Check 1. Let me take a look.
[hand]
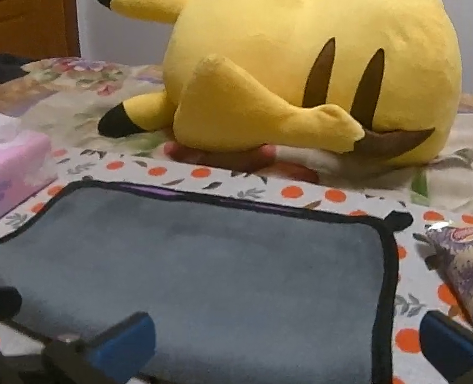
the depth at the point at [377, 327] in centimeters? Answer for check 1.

21.9

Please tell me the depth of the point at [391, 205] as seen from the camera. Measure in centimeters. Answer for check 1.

36.9

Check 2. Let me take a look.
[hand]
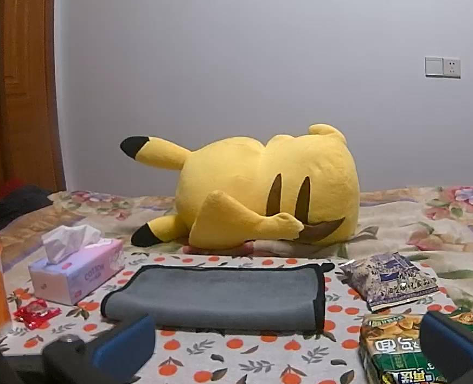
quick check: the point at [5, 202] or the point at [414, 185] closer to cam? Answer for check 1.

point at [5, 202]

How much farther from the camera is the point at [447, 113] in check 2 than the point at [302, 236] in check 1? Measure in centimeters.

135.4

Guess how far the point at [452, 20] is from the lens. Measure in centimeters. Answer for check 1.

123.3

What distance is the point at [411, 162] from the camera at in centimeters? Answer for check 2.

176.3

